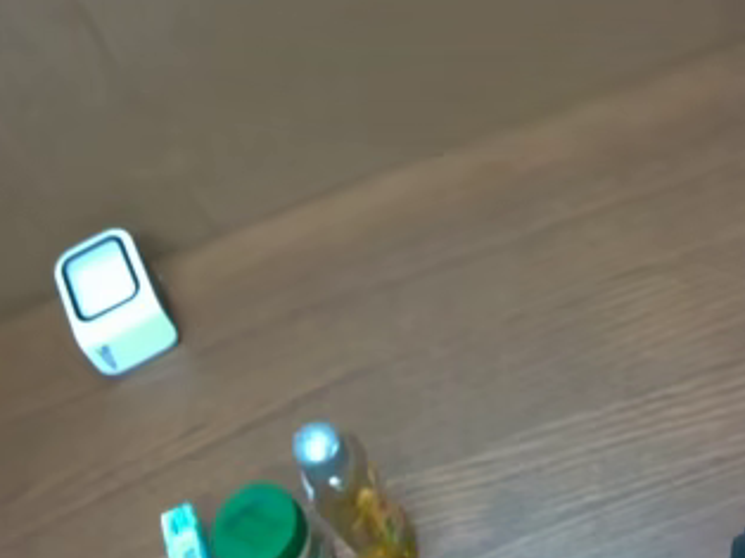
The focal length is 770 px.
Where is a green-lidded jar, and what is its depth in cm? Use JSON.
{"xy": [269, 549], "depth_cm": 52.7}
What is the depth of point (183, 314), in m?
0.833
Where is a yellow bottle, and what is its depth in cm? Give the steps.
Location: (345, 485)
Edge pixels: (325, 520), (381, 484)
Span in the image = √((381 − 325)² + (520 − 484)²) = 67 px
Actual span ≈ 4.3 cm
Depth = focal length × actual span / span in the image = 770 × 4.3 / 67 = 49.4 cm
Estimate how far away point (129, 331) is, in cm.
76.6
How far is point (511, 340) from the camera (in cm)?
67.9
